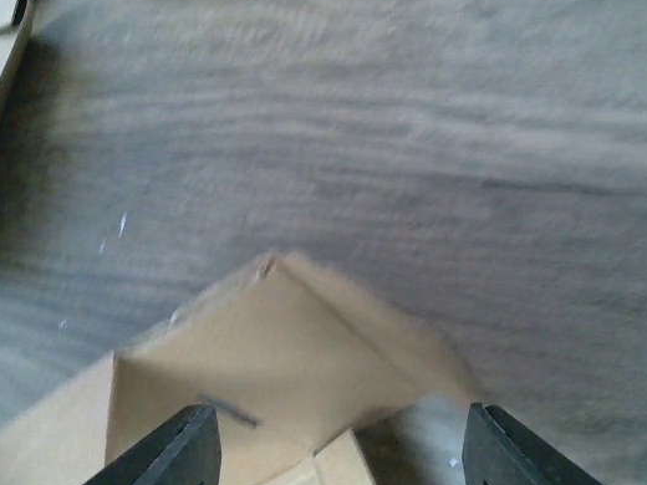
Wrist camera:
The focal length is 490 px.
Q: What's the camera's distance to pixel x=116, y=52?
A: 31.0 centimetres
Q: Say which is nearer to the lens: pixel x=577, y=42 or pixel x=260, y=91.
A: pixel x=577, y=42
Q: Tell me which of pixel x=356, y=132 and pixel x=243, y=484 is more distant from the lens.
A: pixel x=356, y=132
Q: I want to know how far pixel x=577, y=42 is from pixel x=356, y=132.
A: 9.2 centimetres
